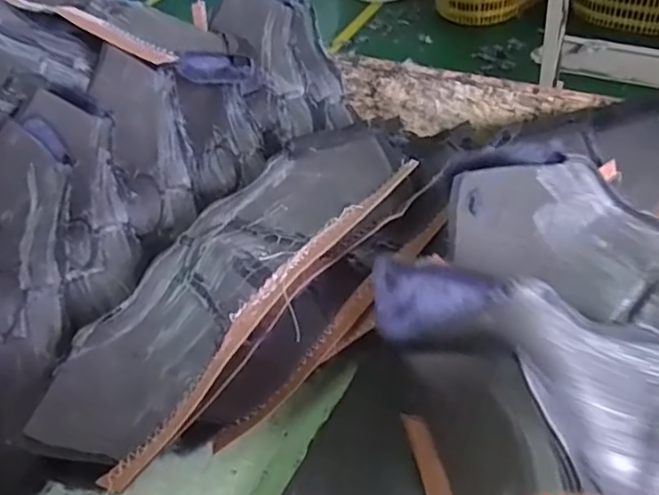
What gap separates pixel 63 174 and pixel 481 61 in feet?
6.05

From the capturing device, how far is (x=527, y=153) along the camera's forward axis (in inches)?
13.68

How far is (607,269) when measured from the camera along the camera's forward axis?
1.078ft

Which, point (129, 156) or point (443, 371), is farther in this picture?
point (129, 156)

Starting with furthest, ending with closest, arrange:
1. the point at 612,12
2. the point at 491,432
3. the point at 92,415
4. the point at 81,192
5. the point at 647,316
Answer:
1. the point at 612,12
2. the point at 81,192
3. the point at 92,415
4. the point at 647,316
5. the point at 491,432

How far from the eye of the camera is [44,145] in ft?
1.60

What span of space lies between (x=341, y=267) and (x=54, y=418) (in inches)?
7.67

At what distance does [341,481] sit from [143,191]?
285mm

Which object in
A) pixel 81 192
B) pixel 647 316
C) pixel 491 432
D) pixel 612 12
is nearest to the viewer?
pixel 491 432

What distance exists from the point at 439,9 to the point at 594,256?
2.20 metres

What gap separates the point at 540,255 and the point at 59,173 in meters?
0.36

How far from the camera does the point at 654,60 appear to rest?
1.50 meters

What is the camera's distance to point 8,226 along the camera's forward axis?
18.67 inches

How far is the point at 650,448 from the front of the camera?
0.25 meters

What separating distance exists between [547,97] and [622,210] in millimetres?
188

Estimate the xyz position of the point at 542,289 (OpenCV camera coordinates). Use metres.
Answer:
(0.102, 0.020, 0.270)

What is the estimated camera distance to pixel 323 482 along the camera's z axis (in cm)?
35.4

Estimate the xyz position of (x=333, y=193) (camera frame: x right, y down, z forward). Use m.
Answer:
(0.003, -0.037, 0.401)

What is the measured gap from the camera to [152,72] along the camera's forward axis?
1.715ft

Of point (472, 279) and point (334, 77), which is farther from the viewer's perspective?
point (334, 77)

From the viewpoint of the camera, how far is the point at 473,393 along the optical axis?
296 millimetres

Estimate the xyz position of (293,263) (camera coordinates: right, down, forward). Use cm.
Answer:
(-2.1, 1.0, 35.5)

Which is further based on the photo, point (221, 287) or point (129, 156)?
point (129, 156)
